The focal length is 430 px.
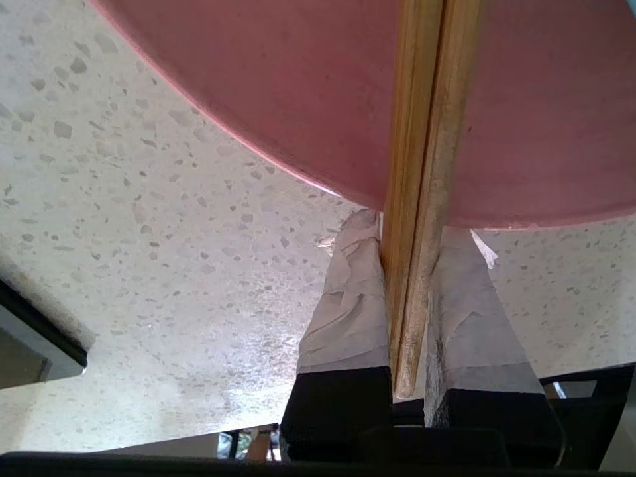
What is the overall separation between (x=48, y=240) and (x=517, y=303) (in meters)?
0.181

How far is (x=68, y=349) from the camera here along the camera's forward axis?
0.178m

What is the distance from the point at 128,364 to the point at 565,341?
0.698 feet

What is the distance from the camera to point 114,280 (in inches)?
6.21

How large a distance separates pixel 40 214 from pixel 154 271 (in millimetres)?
38

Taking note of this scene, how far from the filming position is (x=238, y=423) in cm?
25.2

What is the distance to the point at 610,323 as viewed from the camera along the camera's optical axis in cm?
20.4

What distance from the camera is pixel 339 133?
103mm

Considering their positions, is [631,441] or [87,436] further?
[631,441]

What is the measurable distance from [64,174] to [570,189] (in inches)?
5.44

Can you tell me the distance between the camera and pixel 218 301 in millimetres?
170

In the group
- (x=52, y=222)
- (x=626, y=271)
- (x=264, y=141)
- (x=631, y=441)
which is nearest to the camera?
(x=264, y=141)

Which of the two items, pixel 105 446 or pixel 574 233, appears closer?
pixel 574 233

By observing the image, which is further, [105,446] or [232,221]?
[105,446]

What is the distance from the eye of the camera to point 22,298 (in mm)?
161

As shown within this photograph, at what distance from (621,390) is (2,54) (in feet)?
1.430

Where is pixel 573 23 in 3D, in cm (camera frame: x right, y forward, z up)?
(6.4, 10.3, 5.4)

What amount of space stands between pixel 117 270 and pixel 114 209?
28 mm

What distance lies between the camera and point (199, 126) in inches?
4.66

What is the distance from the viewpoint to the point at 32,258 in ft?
0.484

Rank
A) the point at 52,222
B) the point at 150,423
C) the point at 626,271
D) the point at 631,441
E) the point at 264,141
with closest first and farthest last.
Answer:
the point at 264,141 < the point at 52,222 < the point at 626,271 < the point at 150,423 < the point at 631,441

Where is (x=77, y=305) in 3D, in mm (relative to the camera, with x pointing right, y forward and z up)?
(-89, 166, -25)

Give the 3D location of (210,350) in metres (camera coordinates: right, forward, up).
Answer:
(-0.047, 0.194, -0.050)
